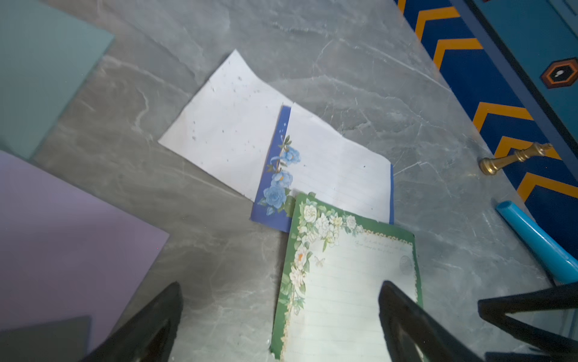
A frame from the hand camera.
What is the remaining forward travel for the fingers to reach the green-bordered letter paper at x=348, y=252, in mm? 90 millimeters
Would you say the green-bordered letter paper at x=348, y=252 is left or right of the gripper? Right
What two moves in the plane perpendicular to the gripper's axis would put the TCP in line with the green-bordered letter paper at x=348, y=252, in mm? 67 millimeters right, 69 millimeters down
